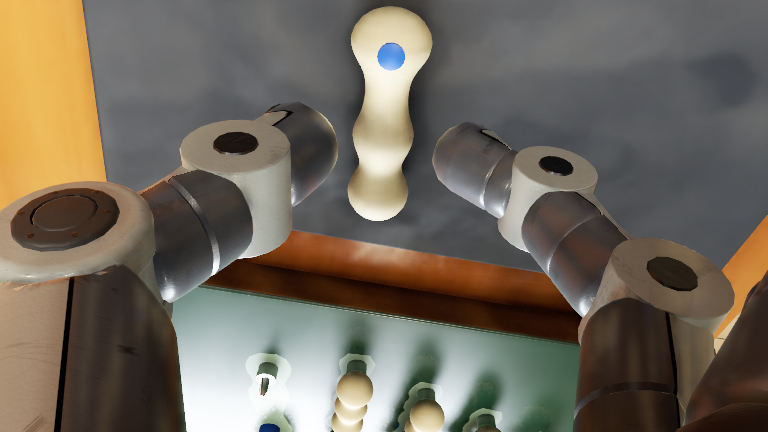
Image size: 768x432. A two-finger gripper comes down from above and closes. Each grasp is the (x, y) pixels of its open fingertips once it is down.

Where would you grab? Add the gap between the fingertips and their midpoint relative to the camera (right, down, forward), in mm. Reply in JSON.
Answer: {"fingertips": [[325, 109], [442, 116]], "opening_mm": 42, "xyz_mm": [0, -37, 189]}

